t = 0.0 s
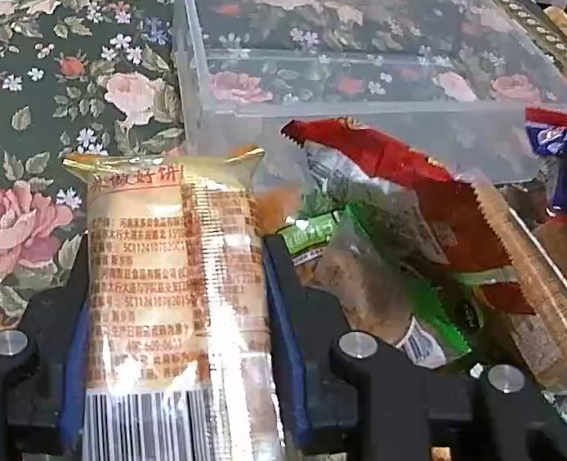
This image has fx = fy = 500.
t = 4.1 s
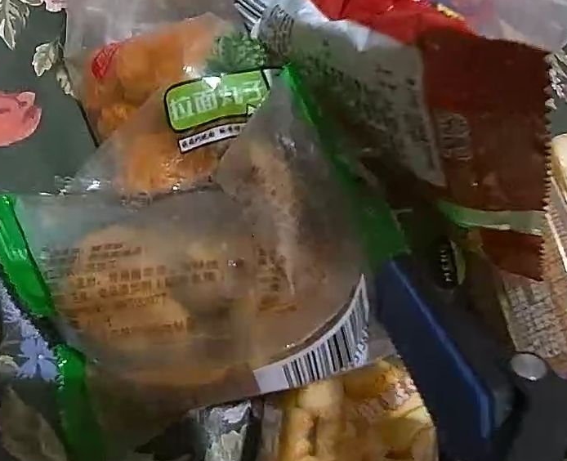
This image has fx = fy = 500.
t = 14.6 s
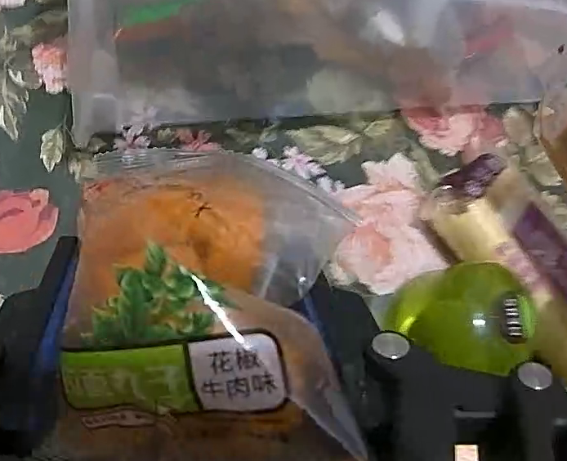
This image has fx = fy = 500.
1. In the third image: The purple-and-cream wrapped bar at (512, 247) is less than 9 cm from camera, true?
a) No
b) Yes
a
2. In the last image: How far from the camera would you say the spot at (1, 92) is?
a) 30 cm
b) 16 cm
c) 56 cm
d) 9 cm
b
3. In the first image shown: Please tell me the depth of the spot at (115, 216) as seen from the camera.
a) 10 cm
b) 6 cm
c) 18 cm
a
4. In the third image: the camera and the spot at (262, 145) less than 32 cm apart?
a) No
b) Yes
b
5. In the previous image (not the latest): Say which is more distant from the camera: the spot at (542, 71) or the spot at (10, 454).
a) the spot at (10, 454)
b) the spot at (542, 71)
a
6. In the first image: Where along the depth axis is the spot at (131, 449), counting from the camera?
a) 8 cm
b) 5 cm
a
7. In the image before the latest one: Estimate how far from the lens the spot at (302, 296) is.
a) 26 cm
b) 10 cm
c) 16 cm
b
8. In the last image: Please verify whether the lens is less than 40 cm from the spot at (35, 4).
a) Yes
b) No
a
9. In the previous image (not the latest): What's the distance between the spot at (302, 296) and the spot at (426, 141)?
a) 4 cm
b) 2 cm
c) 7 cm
a
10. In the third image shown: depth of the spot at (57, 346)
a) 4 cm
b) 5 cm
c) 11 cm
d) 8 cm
d
